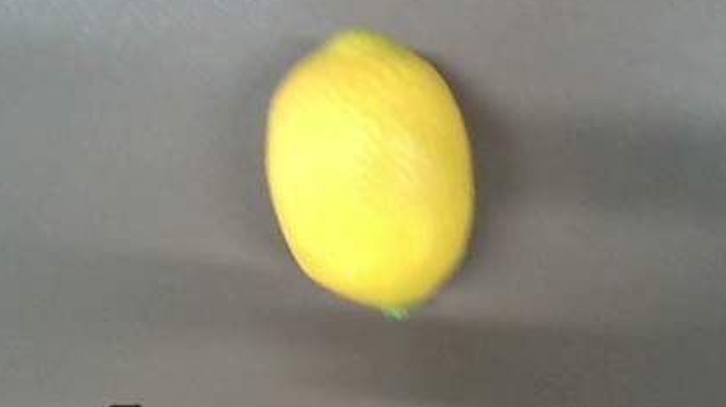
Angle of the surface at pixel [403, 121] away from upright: 65 degrees
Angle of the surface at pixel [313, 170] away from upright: 67 degrees
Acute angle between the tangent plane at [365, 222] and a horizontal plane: 9 degrees
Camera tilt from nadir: 13 degrees
